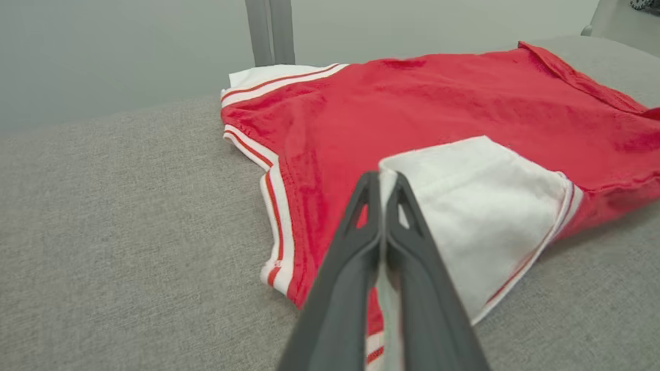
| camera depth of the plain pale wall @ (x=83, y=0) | 528 mm |
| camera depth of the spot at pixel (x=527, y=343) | 180 mm |
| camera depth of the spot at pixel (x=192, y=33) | 611 mm |
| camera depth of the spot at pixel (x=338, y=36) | 715 mm |
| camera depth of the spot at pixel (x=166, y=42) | 606 mm |
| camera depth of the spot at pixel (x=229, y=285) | 207 mm |
